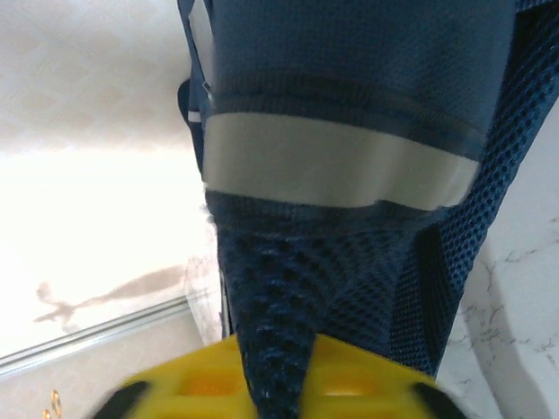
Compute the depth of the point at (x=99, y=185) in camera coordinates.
Its depth is about 49.0 cm.
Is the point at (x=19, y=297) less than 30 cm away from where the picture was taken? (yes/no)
no
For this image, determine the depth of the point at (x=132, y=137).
Roughly 45.1 cm from the viewpoint.
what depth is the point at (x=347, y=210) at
Looks like 7.2 cm.
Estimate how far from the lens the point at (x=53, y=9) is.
The camera is 30.1 cm from the point at (x=53, y=9).
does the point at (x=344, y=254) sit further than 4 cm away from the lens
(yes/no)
yes
